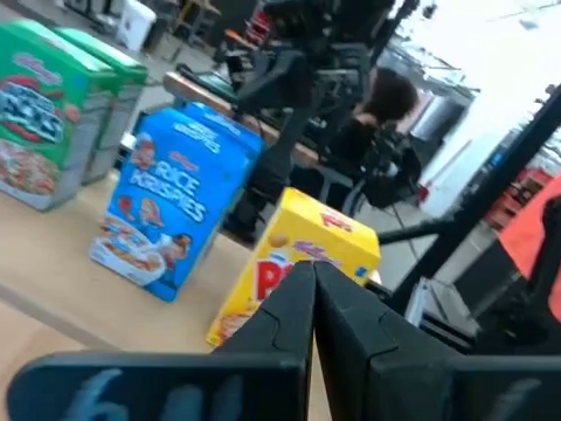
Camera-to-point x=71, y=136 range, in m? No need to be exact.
0.28

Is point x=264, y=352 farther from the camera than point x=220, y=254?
No

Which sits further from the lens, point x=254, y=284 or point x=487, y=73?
point x=487, y=73

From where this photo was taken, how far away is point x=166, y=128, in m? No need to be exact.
0.24

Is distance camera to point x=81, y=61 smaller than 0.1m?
No

